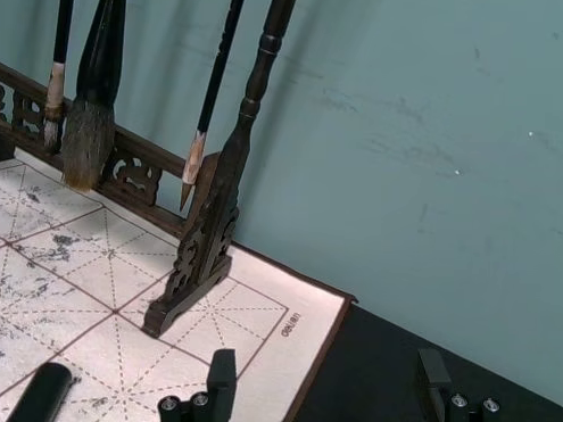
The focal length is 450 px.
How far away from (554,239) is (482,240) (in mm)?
55

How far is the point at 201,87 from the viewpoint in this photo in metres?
0.419

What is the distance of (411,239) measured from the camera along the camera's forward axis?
392mm

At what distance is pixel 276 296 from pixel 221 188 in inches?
5.13

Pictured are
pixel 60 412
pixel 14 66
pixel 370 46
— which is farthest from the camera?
pixel 14 66

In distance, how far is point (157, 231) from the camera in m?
0.421

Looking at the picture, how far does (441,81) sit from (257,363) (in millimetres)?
256

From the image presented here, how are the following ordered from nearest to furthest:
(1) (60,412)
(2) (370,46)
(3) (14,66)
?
1. (1) (60,412)
2. (2) (370,46)
3. (3) (14,66)

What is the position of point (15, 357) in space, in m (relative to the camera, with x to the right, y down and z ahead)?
(-0.154, 0.085, 0.265)

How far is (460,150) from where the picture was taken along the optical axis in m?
0.358

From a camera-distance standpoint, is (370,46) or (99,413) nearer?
(99,413)

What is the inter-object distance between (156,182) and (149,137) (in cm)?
13.8

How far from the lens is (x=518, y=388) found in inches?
14.58

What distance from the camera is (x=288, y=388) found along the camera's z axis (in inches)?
11.98

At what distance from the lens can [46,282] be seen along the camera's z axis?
0.321 m

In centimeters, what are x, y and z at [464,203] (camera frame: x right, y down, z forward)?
(15.4, -0.7, 36.8)

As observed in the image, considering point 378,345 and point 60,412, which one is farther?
point 378,345

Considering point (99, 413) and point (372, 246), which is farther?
point (372, 246)

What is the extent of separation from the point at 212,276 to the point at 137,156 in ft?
0.351

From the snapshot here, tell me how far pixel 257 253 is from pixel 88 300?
165mm

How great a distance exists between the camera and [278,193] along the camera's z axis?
421mm

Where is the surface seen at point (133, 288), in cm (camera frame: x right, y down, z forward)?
(-11.2, 5.9, 34.5)

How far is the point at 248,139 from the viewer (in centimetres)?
29.4
